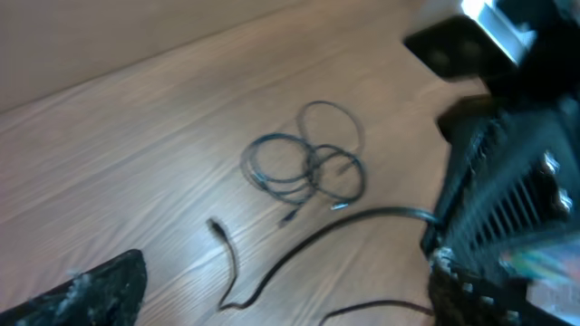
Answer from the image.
Relative to the camera, the spot at (307, 111) sits at a depth of 64.8 cm.
The real-world distance between the spot at (307, 111) and the spot at (14, 97) is approximately 50.9 cm.
In this image, the depth of the spot at (123, 269) is roughly 8.3 cm.
The depth of the spot at (14, 97) is 45.9 cm.
Between the spot at (369, 71) and the spot at (522, 118), the object deeper in the scene is the spot at (369, 71).
Seen from the camera, the spot at (462, 229) lies at a depth of 13.0 cm.
The range from the camera to the spot at (497, 128) is 14.6 cm.
The distance separating the spot at (497, 128) and the spot at (123, 269) is roughly 17.1 cm.
